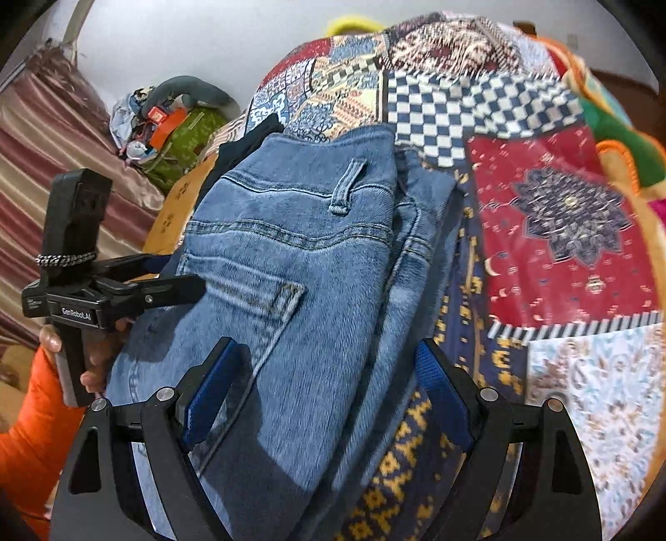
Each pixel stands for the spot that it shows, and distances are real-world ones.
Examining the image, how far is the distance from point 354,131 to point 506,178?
0.15 metres

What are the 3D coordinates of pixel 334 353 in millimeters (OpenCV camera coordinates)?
(4, 31, 100)

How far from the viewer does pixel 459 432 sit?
0.201 feet

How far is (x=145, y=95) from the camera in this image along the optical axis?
1.03m

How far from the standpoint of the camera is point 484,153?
0.682 feet

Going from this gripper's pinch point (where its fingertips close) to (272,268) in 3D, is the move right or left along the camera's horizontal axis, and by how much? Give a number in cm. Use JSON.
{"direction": "left", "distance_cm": 2.9}

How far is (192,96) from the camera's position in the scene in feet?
3.74

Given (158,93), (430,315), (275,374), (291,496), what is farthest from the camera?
(158,93)

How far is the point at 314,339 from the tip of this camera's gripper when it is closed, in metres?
0.03

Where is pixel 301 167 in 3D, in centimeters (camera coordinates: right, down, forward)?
(-1.8, -8.0, 17.8)

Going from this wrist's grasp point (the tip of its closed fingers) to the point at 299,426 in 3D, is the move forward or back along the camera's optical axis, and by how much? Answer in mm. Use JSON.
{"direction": "back", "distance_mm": 40}

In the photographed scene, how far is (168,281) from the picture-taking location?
0.437 ft

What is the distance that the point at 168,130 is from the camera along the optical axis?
3.631 feet

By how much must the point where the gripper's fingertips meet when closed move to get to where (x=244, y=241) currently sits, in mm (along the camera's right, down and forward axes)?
(-49, -57, 17)

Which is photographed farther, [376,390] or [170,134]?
[170,134]

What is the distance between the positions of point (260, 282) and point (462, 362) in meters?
0.11

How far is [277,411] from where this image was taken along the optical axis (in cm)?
9.6

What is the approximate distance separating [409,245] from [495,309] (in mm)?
85

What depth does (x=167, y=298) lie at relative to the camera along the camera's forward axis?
0.434 feet

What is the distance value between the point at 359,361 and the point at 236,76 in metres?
1.72

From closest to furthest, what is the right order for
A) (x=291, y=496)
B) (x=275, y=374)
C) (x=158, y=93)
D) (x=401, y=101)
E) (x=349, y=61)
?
(x=291, y=496)
(x=275, y=374)
(x=401, y=101)
(x=349, y=61)
(x=158, y=93)

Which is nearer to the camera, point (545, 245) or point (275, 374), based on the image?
point (275, 374)

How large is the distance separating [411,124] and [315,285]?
23.3 centimetres

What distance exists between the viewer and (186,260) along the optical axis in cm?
16.6

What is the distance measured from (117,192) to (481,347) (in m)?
2.00

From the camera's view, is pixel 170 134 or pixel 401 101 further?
pixel 170 134

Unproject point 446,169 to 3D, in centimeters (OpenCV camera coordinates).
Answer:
(11.9, -10.5, 21.7)
